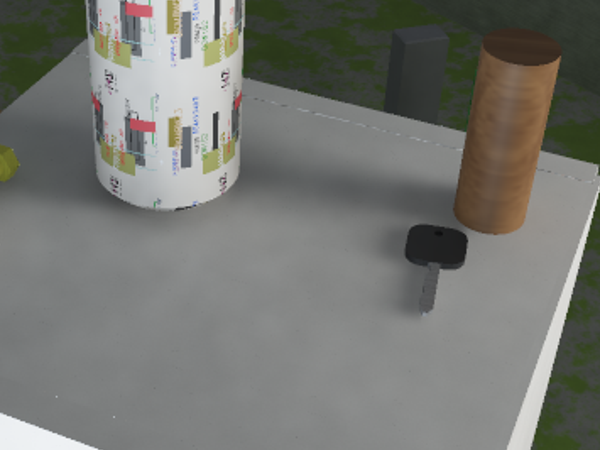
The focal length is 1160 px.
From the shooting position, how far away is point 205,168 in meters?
0.52

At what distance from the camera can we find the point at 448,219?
541 mm

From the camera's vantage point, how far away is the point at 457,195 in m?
0.54

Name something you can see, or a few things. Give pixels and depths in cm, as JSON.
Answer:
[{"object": "cylinder", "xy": [506, 129], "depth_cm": 50.0}]

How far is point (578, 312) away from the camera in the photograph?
271.6 centimetres

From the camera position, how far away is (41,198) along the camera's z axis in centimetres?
53.6

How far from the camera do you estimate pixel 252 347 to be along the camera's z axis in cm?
46.4

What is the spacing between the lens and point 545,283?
50.8cm

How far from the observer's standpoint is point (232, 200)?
1.784ft

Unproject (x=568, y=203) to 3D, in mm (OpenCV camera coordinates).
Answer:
(127, -10, 557)
